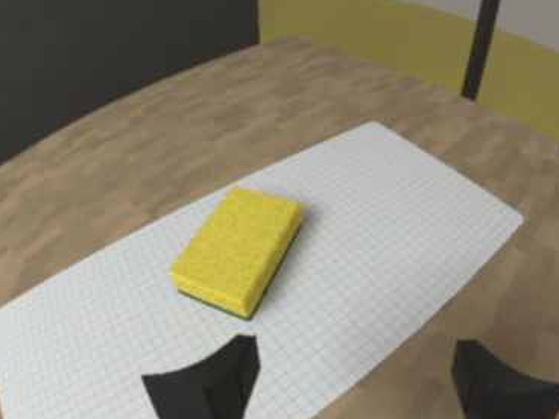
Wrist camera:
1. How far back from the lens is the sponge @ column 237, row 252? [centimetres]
about 25.0cm
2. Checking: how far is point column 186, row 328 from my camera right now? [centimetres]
about 23.9cm
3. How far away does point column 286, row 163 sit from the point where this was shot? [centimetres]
about 36.2cm
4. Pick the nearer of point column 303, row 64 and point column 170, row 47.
point column 303, row 64
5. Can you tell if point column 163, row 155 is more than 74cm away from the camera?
no
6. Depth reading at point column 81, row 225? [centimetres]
about 32.5cm
